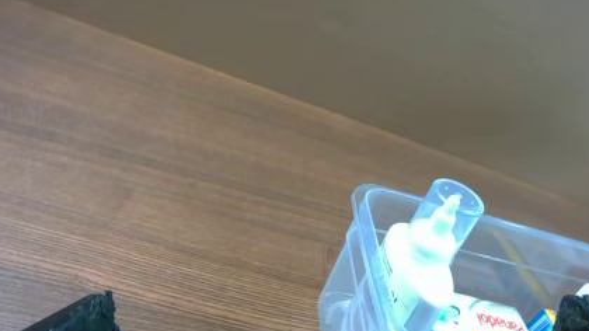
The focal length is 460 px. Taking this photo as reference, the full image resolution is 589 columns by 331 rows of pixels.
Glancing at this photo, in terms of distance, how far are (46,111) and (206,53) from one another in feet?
0.747

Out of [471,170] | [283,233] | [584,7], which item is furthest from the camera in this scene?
[471,170]

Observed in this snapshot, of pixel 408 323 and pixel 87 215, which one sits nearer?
pixel 408 323

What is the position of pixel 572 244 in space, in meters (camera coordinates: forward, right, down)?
(0.336, 0.217, 0.062)

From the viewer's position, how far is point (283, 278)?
342mm

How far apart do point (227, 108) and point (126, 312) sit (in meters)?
0.293

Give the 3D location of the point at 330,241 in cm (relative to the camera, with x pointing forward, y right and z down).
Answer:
(39.5, 3.2, 6.6)

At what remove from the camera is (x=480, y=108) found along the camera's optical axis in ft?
1.998

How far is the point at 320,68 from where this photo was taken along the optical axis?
0.591m

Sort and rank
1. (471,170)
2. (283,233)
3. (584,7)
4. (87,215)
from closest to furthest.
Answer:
(87,215) < (283,233) < (584,7) < (471,170)

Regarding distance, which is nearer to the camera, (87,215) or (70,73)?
(87,215)

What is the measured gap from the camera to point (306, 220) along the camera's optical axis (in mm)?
408

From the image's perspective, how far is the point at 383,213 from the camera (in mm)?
301

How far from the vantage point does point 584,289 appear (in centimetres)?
33.7

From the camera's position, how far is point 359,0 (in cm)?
53.9

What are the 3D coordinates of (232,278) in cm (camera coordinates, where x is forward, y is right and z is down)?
(32.6, -4.3, 7.9)

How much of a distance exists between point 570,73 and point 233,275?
0.516 meters

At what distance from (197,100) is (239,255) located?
231mm

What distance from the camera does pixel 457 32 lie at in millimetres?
552

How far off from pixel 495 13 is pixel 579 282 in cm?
33.7

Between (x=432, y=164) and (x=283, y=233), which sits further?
(x=432, y=164)

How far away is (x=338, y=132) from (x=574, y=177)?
0.388 meters

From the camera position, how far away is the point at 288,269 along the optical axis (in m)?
0.350
